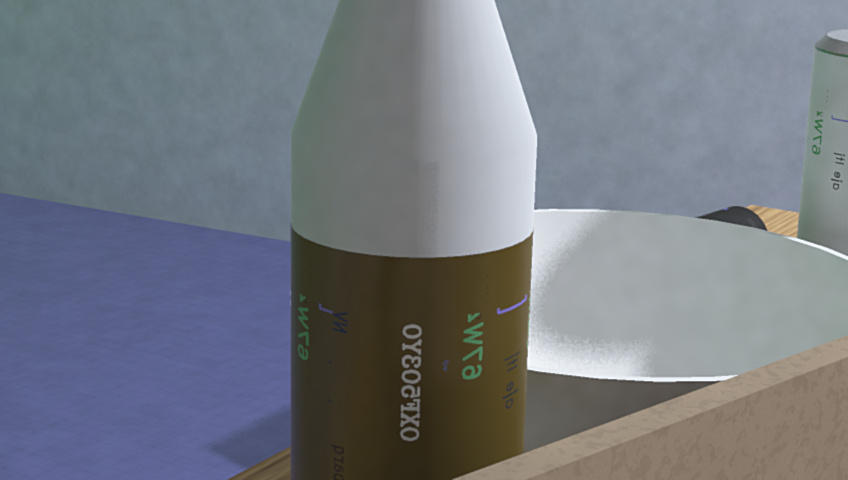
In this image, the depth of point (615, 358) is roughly 0.6 m.
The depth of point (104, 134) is 3.7 m.
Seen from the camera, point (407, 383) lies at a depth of 0.4 m.
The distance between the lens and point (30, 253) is 3.4 m.
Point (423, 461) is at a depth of 0.4 m.
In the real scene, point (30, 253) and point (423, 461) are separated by 3.2 m, point to point.
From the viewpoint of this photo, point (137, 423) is 2.5 m away.
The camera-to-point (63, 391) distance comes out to 2.7 m.
